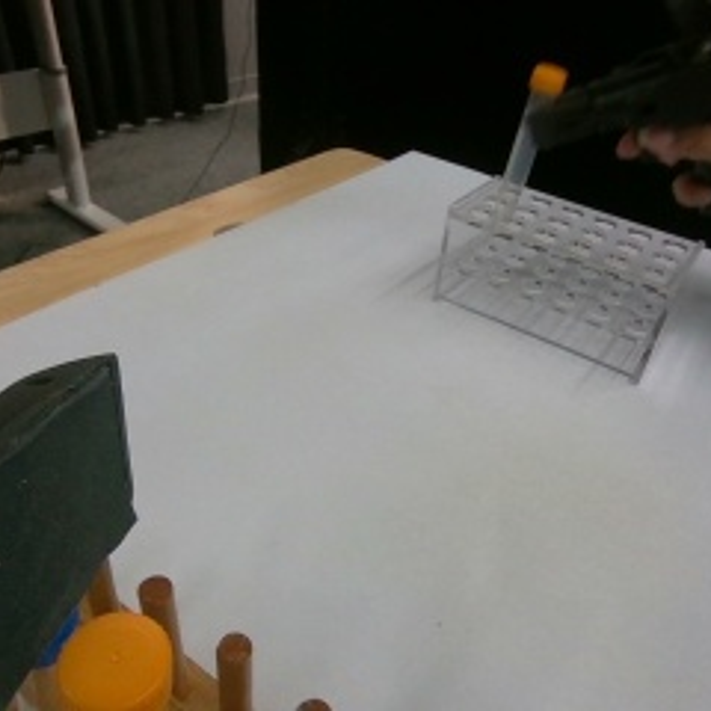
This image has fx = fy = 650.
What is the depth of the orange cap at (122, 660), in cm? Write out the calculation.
True size ~ 2.7 cm
Opposite edges: (60, 660), (173, 660)
Size in the image = 173 - 60 = 113 px
Depth = focal length * true size / size in the image = 650 * 2.7 / 113 = 15.5 cm
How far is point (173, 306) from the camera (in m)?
0.436
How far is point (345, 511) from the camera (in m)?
0.312
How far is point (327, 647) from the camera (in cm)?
25.6
